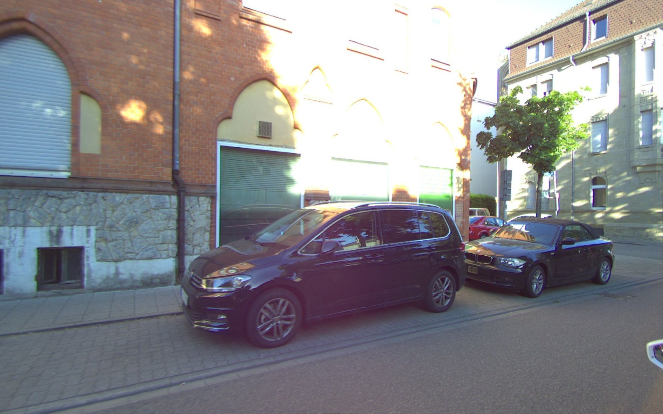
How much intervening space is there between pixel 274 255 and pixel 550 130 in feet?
49.1

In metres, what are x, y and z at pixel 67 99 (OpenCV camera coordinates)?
(-4.50, -1.79, 5.74)

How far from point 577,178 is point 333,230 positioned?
24.3m

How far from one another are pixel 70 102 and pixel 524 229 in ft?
32.0

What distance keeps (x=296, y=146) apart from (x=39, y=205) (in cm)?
486

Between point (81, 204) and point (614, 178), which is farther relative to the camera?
point (614, 178)

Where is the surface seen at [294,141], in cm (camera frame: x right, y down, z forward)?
(-94, -155, 808)

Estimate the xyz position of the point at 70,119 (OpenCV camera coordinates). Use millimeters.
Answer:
(-4428, -1459, 5703)

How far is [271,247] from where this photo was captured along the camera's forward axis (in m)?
4.14

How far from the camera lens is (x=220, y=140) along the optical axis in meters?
7.18

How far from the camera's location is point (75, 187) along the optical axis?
5.65m

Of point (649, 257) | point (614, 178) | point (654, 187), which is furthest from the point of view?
point (614, 178)

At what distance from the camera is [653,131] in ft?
64.2

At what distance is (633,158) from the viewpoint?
20320 millimetres

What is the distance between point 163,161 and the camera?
20.9ft

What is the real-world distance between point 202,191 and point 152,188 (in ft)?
3.05

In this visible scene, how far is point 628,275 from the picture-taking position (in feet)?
27.3

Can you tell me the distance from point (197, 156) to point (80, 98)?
2047mm

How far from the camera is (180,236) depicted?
6.56m

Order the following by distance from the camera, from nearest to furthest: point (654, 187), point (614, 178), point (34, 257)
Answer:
point (34, 257)
point (654, 187)
point (614, 178)

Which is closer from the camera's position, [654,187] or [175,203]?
[175,203]

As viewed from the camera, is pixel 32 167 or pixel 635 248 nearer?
pixel 32 167

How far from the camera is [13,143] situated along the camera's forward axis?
5471mm
